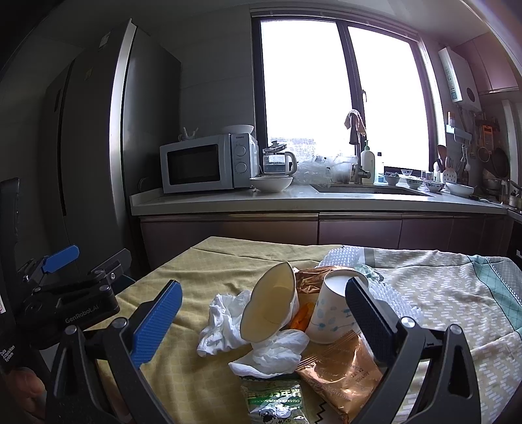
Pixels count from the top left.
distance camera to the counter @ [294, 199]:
661 millimeters
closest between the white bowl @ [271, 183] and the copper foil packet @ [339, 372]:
the copper foil packet
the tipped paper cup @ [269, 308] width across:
43 millimeters
